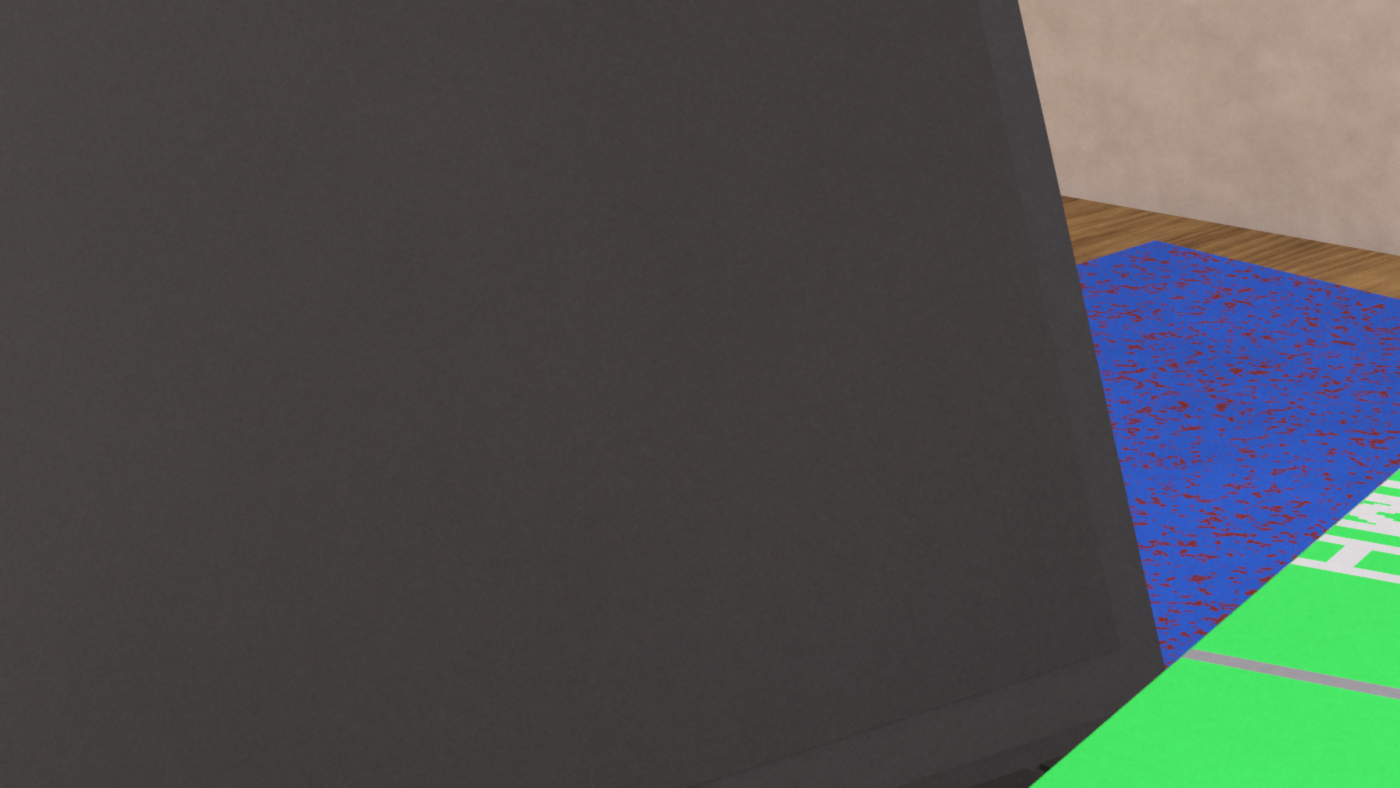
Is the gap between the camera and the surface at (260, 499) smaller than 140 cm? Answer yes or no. Yes.
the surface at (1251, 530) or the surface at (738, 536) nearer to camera surface at (738, 536)
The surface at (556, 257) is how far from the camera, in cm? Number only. 63.7
